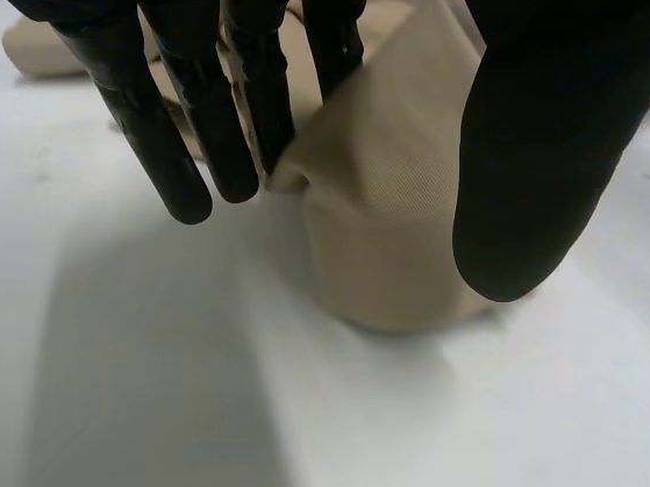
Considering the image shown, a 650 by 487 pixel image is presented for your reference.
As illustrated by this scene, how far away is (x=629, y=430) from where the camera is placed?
255 mm

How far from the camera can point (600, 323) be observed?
0.305 meters

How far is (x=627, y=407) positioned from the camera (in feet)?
0.869

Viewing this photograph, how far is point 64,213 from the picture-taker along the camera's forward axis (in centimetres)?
39.4

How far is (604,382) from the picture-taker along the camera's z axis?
276mm
